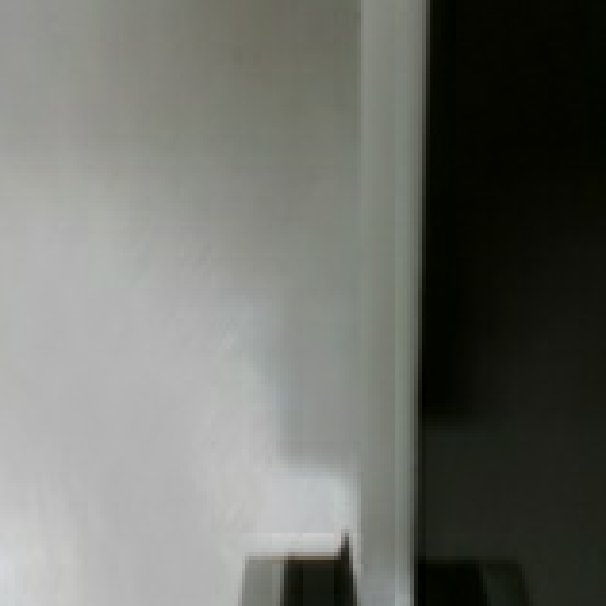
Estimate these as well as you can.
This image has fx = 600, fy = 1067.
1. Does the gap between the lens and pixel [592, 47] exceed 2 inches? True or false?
True
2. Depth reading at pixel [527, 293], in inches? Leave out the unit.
3.8
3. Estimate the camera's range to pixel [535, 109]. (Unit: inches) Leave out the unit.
3.6
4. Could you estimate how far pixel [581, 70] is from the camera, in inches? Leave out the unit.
3.5
